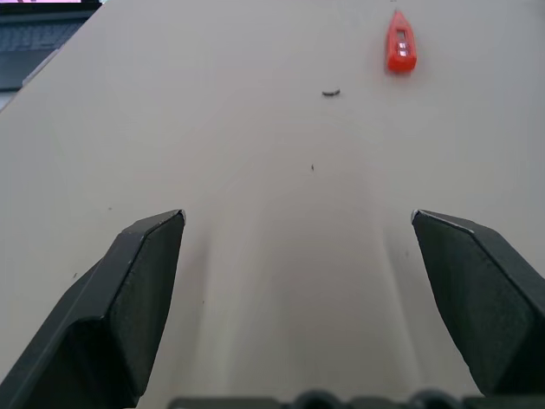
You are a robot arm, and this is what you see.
Figure out whether the point at (269,239) or the point at (128,390) is nearer the camera. the point at (128,390)
what depth is the point at (427,232) at 9.5cm
Work out whether the point at (432,281) or the point at (145,373) is the more distant one. the point at (432,281)
